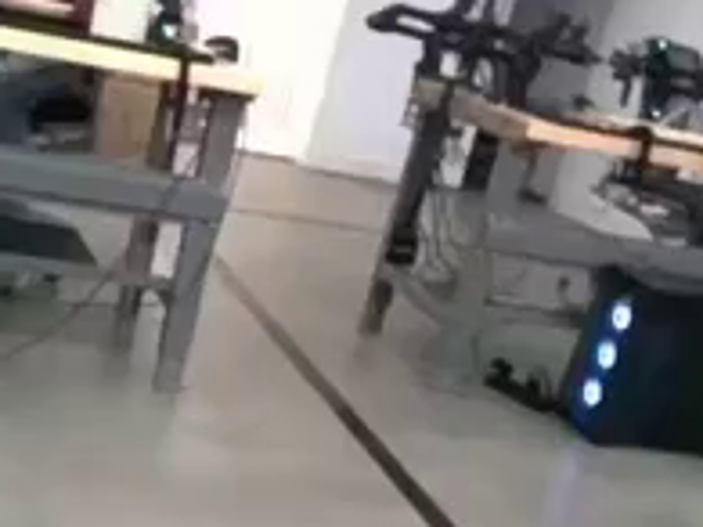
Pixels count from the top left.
As far as I can tell, the point at column 48, row 70 is 2.8 meters from the camera.
The real-world distance between the point at column 329, row 171 and the point at column 48, row 70 is approximately 3.2 meters.
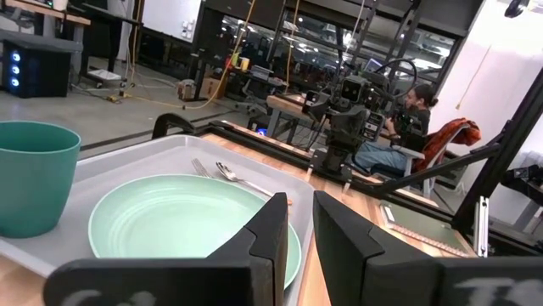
As far as I can tell, the point at column 445, row 110 is 4.6 meters from the camera.
The real-world distance between the point at column 445, row 110 and the point at column 482, row 40 is approximately 1.2 meters.
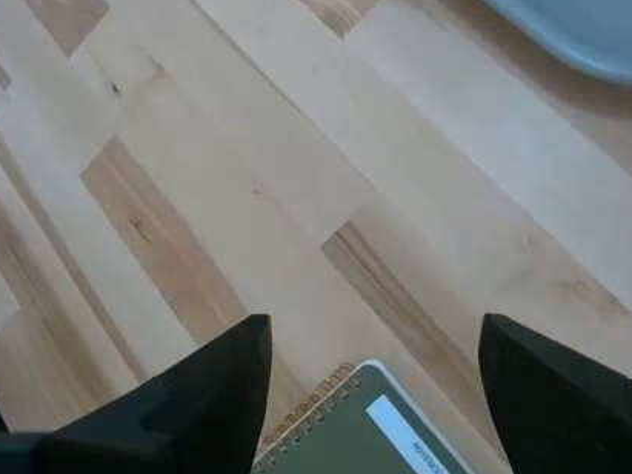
As far as I can tell, the point at column 191, row 247 is 0.3 meters from the camera.
